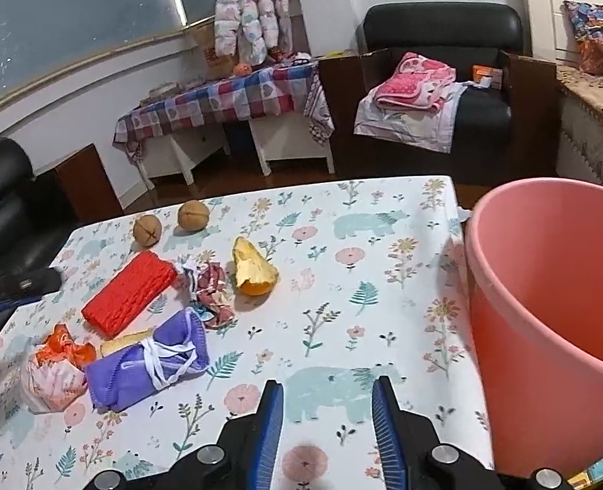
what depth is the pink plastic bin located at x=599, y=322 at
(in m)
roughly 0.254 m
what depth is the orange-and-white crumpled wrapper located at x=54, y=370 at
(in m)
roughly 0.195 m
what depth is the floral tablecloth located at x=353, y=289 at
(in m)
roughly 0.247 m
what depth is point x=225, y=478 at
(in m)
roughly 0.065 m
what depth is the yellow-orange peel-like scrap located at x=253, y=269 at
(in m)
roughly 0.280 m
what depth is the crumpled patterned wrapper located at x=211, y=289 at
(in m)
roughly 0.259 m
